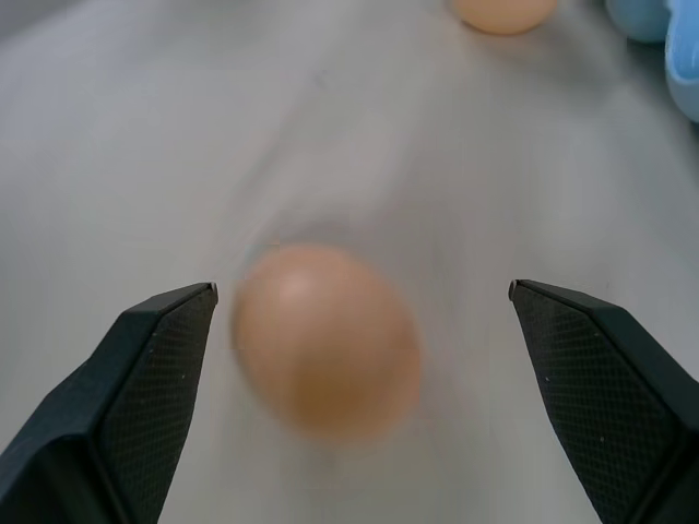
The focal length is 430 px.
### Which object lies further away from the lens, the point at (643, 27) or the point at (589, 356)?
point at (643, 27)

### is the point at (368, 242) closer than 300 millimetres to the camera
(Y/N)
Y

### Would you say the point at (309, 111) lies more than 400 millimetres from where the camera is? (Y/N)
N

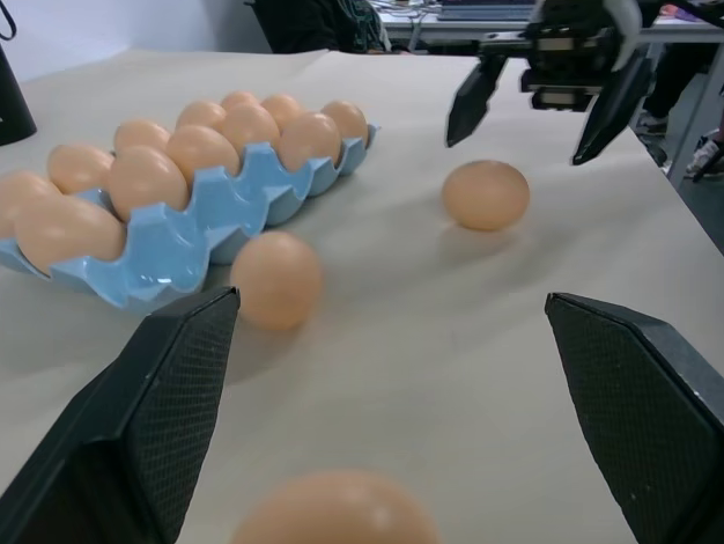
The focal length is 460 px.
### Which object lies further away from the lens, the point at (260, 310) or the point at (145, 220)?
point at (145, 220)

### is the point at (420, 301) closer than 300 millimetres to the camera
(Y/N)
Y

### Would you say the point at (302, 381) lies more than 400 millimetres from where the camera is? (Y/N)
N

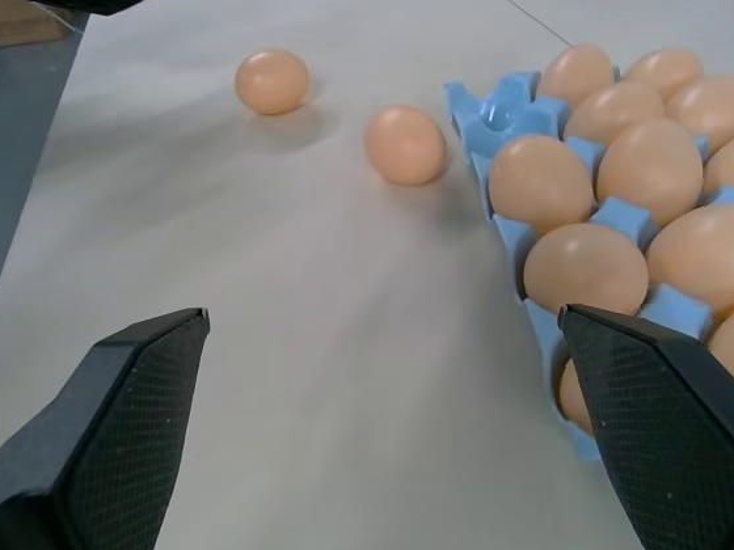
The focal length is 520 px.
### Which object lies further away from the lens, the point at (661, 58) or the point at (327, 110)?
point at (327, 110)

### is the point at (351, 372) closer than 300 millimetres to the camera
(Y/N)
Y

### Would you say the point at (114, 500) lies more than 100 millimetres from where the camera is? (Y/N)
N

